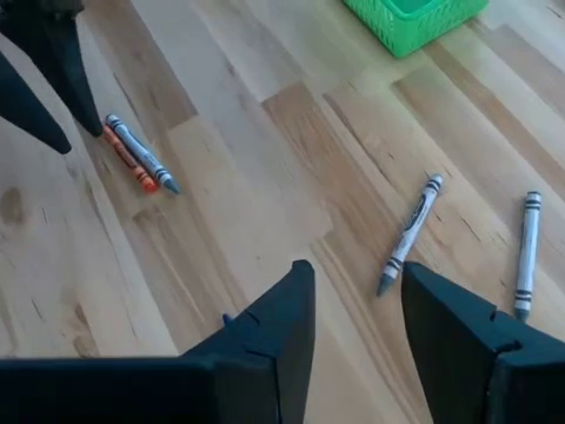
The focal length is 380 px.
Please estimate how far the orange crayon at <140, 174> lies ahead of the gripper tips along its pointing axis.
It's 6.8 in.
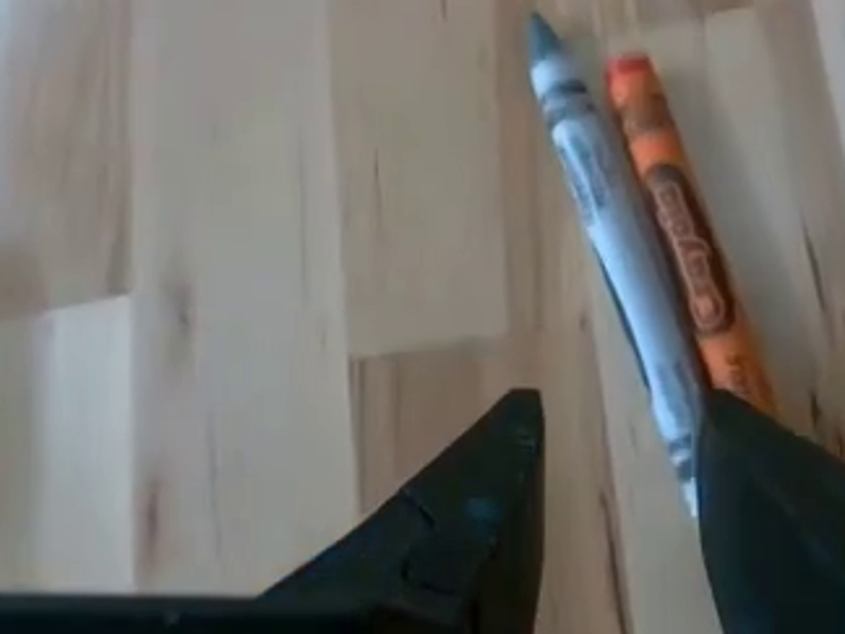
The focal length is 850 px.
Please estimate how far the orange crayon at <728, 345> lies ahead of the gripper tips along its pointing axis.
It's 0.8 in.
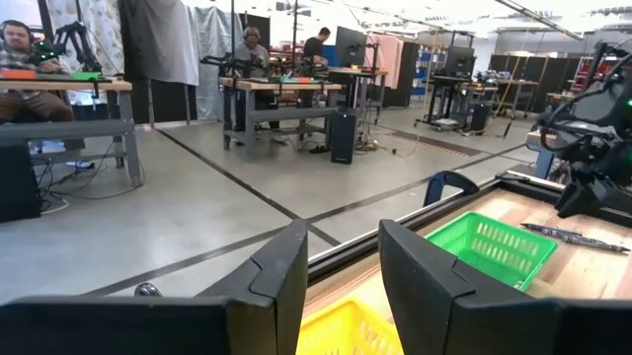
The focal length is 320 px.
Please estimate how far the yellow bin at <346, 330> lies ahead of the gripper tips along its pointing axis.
It's 4.3 in.
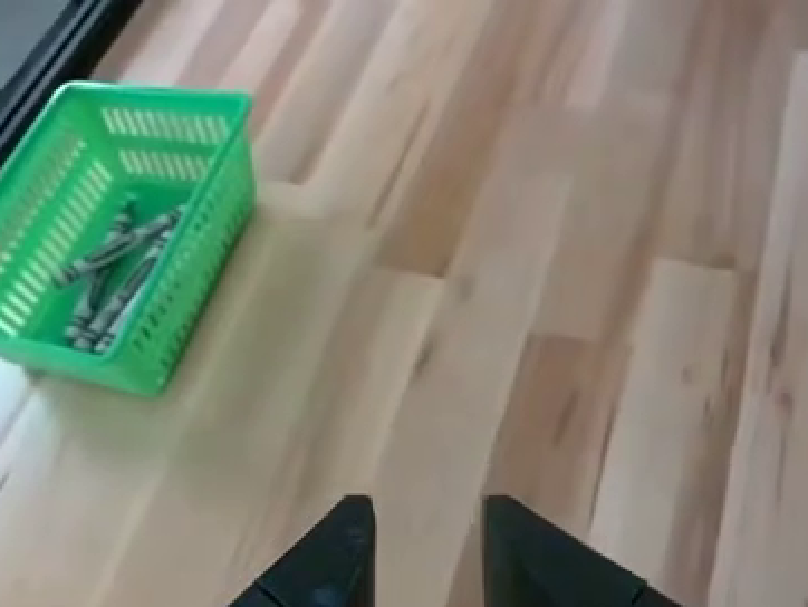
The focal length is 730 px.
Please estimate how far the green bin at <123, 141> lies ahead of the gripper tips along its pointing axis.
It's 12.3 in.
